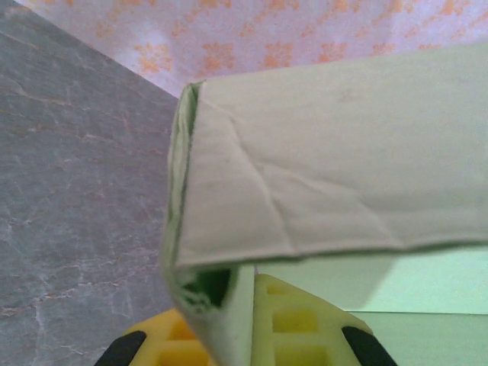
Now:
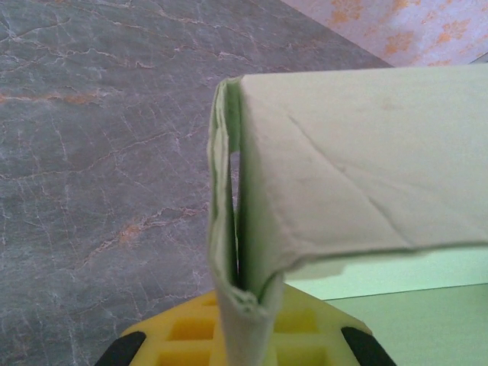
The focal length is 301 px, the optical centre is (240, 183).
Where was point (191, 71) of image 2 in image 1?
[45, 152]
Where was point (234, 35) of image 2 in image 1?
[105, 118]
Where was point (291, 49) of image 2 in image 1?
[167, 134]
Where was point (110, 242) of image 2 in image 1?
out of view
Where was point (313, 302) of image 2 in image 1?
on the gripper
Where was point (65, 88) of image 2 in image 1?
out of view
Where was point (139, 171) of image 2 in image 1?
out of view
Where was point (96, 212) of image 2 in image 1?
out of view
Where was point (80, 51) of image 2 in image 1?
out of view
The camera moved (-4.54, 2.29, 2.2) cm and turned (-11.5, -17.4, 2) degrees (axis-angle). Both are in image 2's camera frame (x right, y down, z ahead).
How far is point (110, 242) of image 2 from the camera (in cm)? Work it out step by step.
In image 1: out of view, so can't triangulate
Estimated depth ≈ 18.2 cm
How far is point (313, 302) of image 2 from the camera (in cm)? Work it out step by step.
In image 1: it moves with the camera, so can't triangulate
Estimated depth ≈ 7.5 cm
